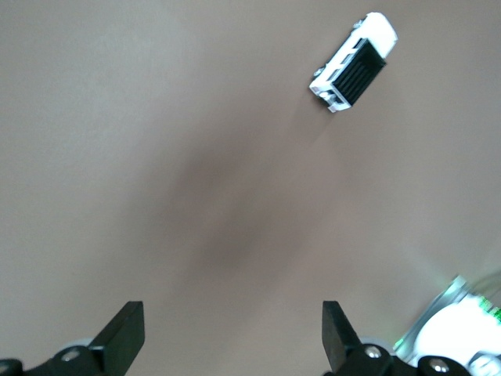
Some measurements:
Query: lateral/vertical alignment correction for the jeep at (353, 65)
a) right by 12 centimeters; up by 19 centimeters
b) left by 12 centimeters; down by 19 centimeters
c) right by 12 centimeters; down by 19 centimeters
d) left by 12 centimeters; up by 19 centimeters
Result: a)
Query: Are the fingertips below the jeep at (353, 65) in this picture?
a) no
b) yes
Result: b)
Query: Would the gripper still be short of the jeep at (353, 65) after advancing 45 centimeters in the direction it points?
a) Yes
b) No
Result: b)
